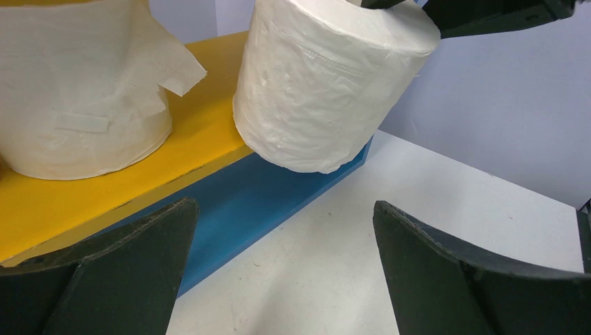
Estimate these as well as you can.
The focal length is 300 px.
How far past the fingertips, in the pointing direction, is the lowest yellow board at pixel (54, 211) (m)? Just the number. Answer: 0.007
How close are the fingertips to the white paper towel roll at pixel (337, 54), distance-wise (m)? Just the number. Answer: 0.076
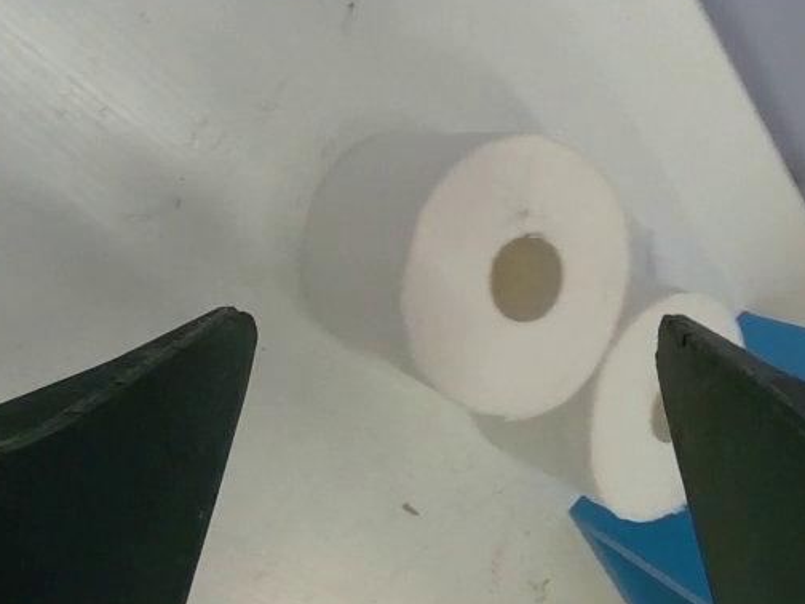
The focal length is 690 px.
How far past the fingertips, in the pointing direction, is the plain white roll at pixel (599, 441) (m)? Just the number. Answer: 0.044
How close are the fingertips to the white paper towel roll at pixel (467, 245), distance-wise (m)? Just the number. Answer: 0.100
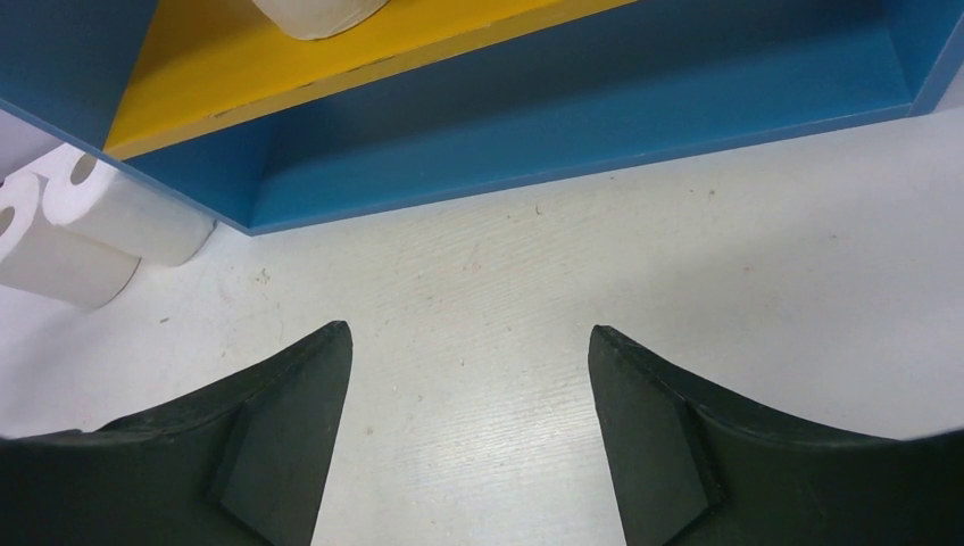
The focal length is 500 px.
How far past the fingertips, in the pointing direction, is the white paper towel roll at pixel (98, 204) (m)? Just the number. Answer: 0.225
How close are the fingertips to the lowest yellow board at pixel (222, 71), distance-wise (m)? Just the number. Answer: 0.271
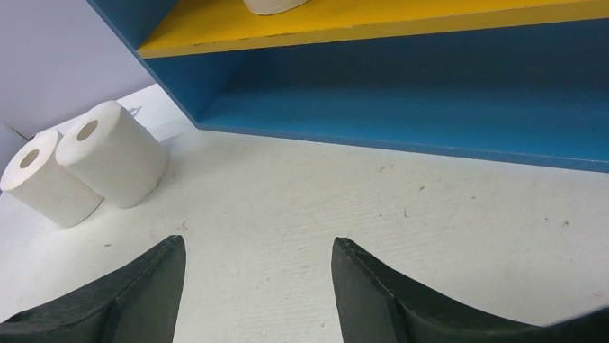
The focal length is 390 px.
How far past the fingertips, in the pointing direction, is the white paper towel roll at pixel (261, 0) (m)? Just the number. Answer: 0.267
